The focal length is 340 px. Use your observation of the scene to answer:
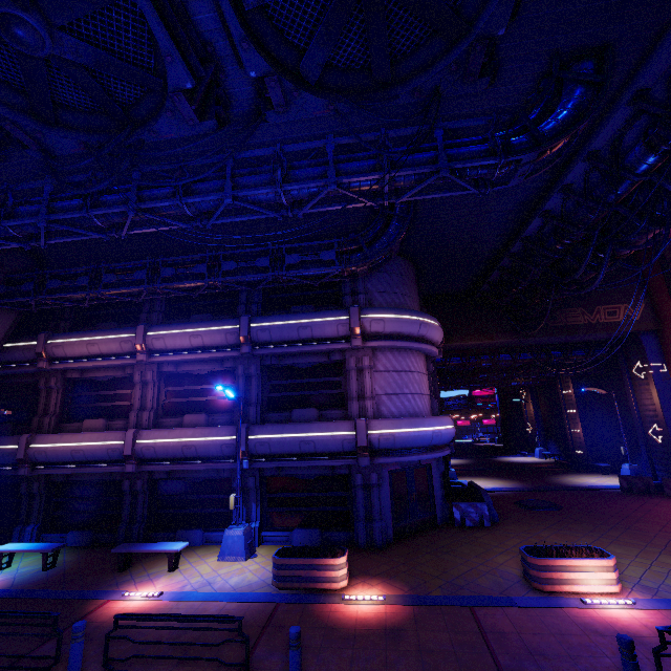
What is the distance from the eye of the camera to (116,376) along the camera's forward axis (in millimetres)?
16266

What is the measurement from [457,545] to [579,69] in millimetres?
14784

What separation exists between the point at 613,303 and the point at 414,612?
22.4 meters

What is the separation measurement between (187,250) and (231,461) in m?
9.69

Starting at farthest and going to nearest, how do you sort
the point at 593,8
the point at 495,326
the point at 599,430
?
1. the point at 599,430
2. the point at 495,326
3. the point at 593,8

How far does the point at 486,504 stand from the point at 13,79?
812 inches

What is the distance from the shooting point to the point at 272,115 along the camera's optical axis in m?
7.62

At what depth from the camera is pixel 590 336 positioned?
21.9 meters

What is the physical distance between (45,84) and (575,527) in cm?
2165

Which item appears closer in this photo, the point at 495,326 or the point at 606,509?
the point at 606,509

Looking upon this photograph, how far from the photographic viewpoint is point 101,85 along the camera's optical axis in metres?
7.36

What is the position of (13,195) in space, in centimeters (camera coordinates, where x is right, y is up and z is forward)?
(-1107, 481, 1152)

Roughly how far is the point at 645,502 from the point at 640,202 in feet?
49.9

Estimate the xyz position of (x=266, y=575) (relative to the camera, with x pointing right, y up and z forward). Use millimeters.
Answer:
(-2208, -7704, 10789)

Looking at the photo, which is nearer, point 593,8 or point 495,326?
point 593,8

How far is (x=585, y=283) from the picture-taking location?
15.8 metres

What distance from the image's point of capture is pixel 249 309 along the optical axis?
1575 cm

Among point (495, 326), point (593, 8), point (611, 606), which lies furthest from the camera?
point (495, 326)

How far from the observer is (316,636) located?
7.59 metres

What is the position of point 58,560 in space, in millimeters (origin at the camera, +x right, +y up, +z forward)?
(-10616, -8609, 12844)

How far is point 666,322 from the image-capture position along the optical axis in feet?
66.2

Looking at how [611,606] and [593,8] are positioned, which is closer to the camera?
[593,8]

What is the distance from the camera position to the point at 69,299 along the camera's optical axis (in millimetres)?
14000
